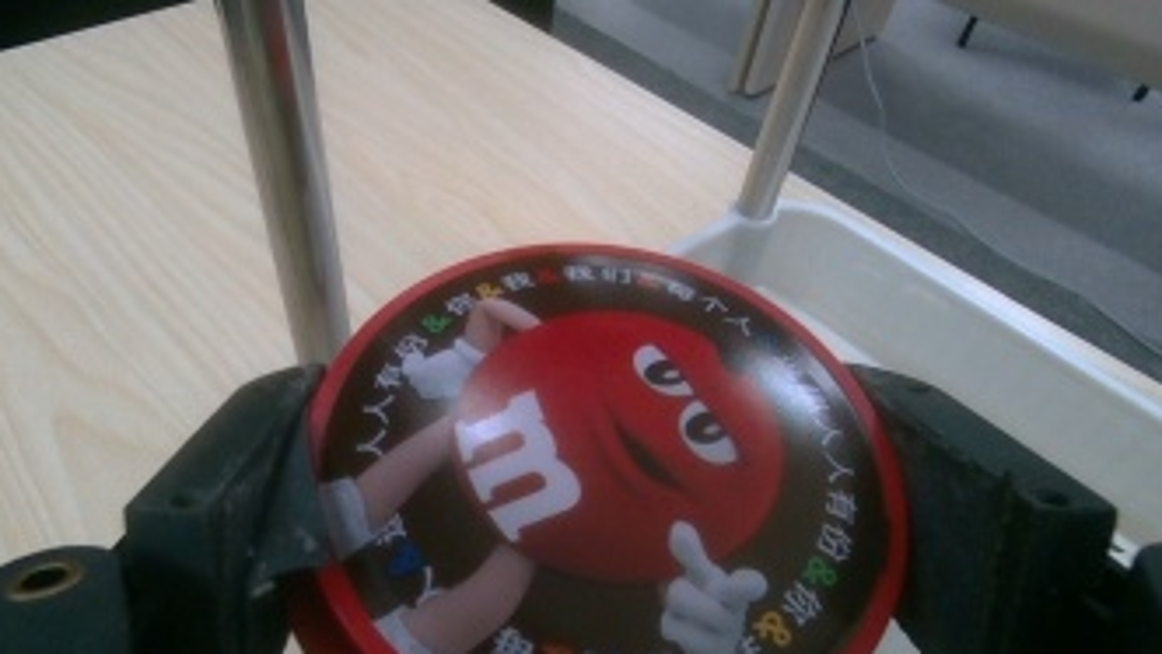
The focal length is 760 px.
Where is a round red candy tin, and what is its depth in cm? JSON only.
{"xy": [607, 508], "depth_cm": 7.6}
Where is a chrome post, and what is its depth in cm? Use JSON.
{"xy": [274, 141], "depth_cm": 11.7}
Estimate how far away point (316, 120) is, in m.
0.120
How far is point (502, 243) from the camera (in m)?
0.347
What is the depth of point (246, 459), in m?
0.073
